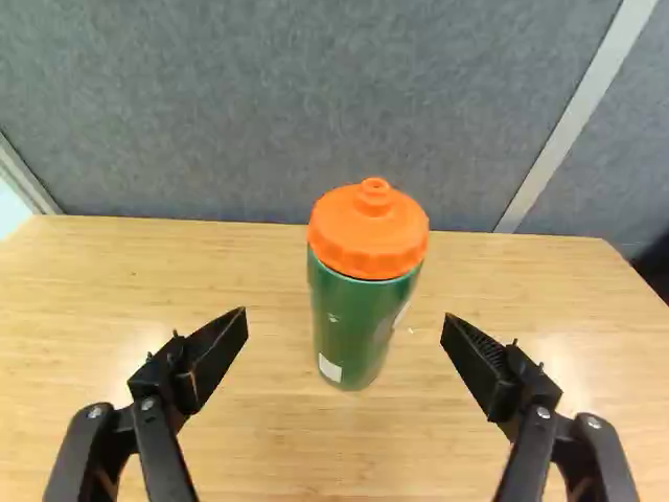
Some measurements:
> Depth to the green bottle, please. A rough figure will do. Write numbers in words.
sixteen centimetres
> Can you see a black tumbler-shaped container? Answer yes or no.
no
